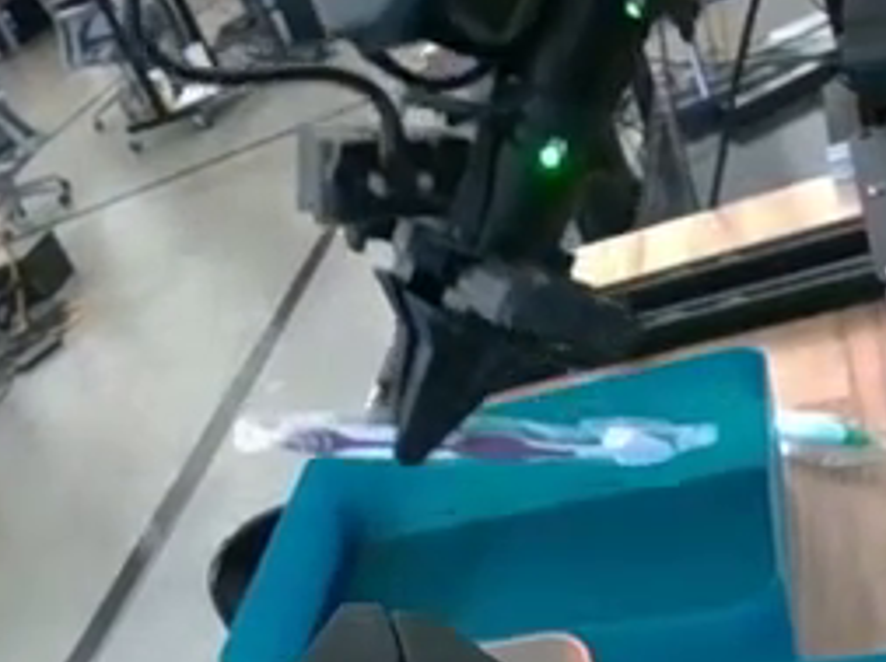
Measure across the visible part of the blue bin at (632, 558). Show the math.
True span ≈ 26.4 cm
Opposite edges: (263, 558), (782, 504)
Apparent span = √((782 - 263)² + (558 - 504)²) = 522 px
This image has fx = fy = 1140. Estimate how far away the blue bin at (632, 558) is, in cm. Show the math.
Depth = focal length × true span / apparent span = 1140 × 26.4 / 522 = 57.7 cm
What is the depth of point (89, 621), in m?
2.64
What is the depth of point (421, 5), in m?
0.38
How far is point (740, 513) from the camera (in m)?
0.56
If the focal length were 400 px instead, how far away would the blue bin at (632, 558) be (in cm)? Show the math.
Depth = focal length × true span / apparent span = 400 × 26.4 / 522 = 20.2 cm
